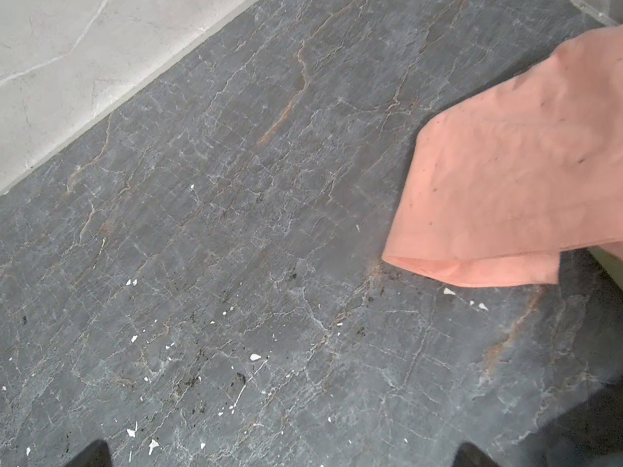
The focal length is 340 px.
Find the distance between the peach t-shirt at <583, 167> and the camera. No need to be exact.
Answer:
roughly 201 millimetres
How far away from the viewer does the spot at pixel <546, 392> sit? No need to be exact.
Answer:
roughly 234 millimetres
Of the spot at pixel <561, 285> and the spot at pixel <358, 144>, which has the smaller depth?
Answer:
the spot at pixel <561, 285>
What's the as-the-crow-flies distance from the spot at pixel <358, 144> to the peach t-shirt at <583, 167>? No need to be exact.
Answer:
roughly 171 millimetres
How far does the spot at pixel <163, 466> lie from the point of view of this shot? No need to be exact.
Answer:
roughly 258 millimetres
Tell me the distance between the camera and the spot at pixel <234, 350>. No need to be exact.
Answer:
roughly 282 millimetres
